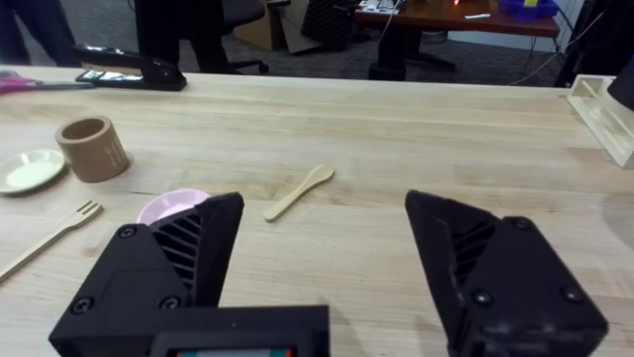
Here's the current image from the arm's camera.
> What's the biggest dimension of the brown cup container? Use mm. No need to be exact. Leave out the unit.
80
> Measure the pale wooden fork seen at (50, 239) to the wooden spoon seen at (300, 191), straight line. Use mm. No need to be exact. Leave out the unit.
255
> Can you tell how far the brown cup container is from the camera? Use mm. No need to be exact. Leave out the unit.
404
